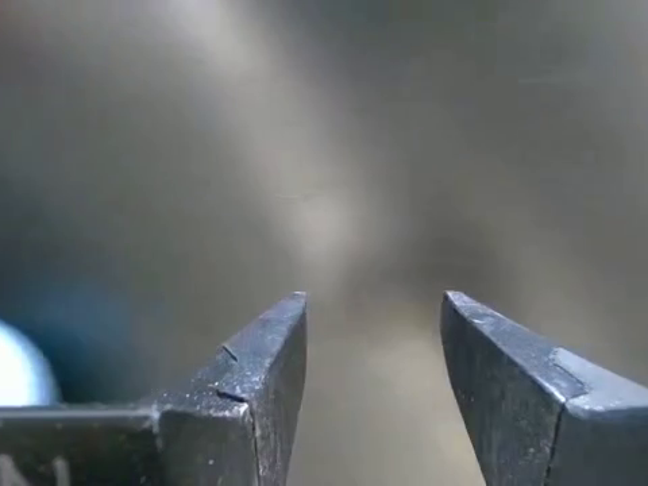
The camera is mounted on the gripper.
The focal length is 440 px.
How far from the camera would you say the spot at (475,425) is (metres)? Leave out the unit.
0.087
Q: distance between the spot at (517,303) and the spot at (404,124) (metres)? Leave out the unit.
0.118
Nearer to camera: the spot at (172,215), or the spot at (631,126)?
spot at (631,126)
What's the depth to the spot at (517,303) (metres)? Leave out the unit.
0.235
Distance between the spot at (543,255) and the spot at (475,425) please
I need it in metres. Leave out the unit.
0.173
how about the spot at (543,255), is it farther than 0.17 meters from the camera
Yes
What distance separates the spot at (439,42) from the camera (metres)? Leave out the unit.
0.248
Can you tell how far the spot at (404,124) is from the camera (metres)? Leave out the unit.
0.251
